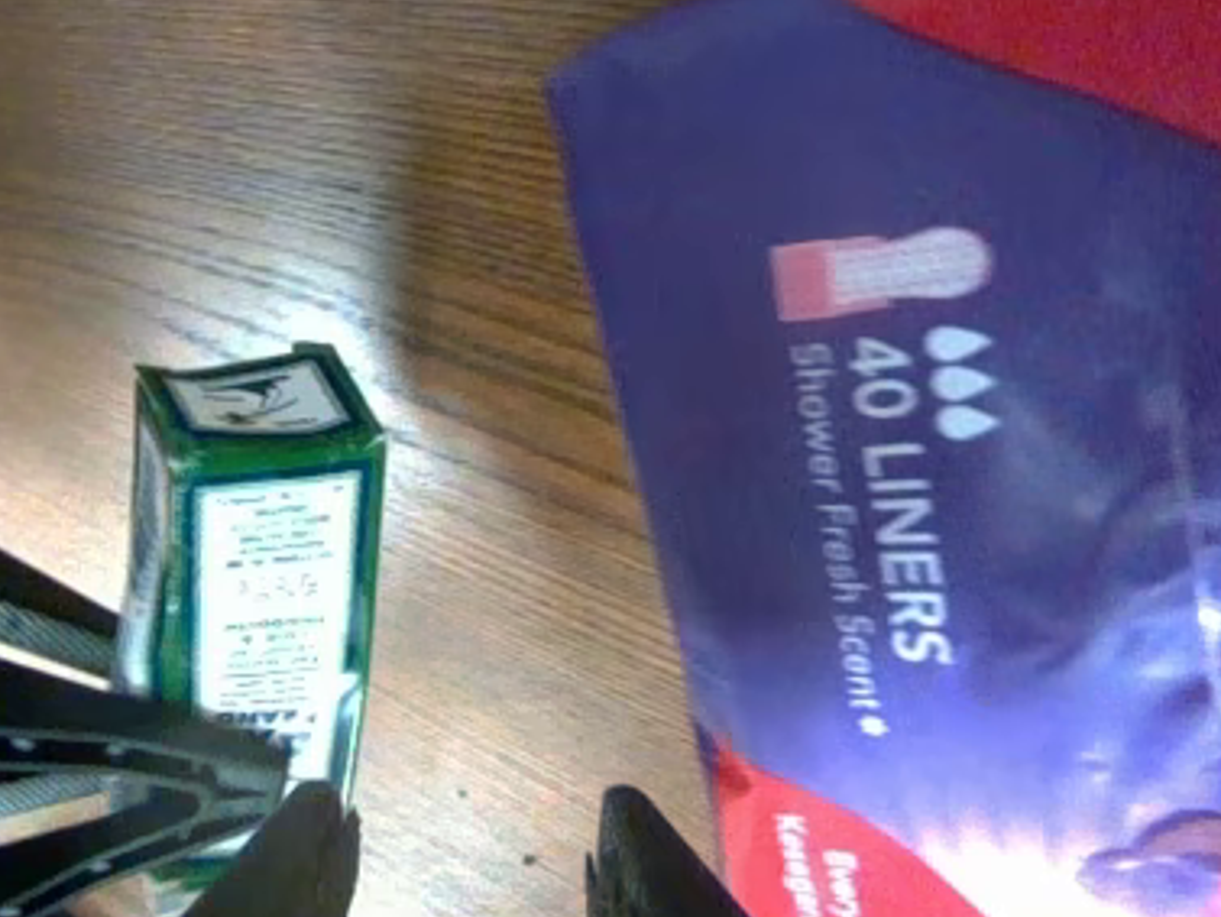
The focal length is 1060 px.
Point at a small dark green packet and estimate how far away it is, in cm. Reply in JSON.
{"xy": [260, 442], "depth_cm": 15.2}
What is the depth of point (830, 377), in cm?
9.0
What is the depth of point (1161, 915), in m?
0.089
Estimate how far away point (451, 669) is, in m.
0.228
